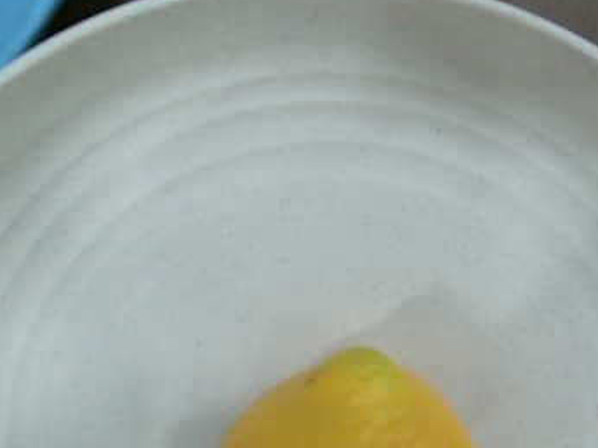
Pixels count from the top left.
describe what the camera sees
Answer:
A yellow lemon with a greenish tip sits on a pale speckled plate with ridged rings, with a bit of something blue in the top left corner.
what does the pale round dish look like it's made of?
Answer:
It looks like speckled plastic or ceramic, but I can't tell which.
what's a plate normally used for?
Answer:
serving or holding food
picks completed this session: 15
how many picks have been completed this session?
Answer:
15 picks have been completed this session.
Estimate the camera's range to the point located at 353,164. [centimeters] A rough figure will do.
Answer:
16 centimetres
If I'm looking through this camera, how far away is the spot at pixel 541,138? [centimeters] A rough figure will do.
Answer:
14 centimetres
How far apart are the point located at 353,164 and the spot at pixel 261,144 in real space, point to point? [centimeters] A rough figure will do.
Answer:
2 centimetres
